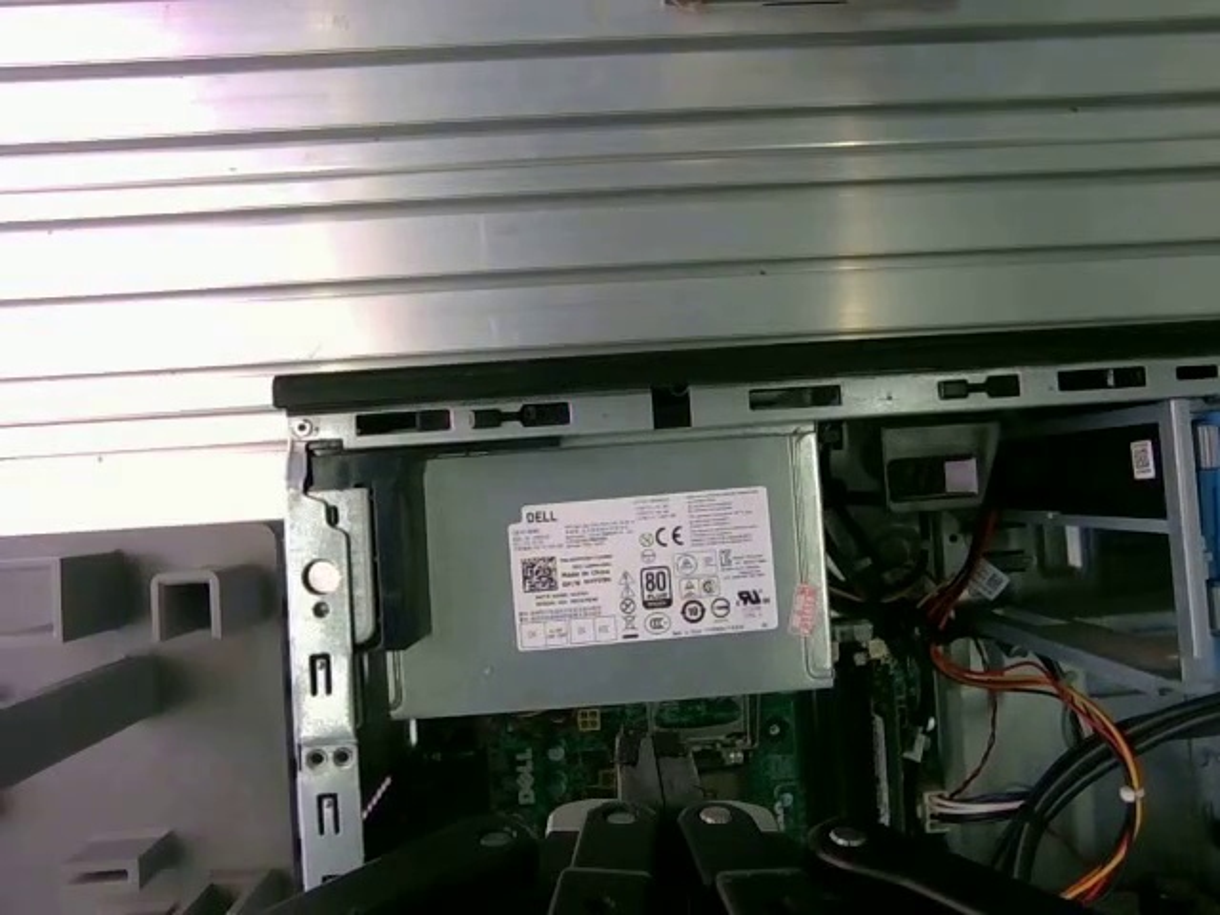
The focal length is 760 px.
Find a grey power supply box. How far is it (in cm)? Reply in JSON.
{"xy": [650, 570], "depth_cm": 22.4}
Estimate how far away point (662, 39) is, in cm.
39.2
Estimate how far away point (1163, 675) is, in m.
0.234
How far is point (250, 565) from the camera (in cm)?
37.3
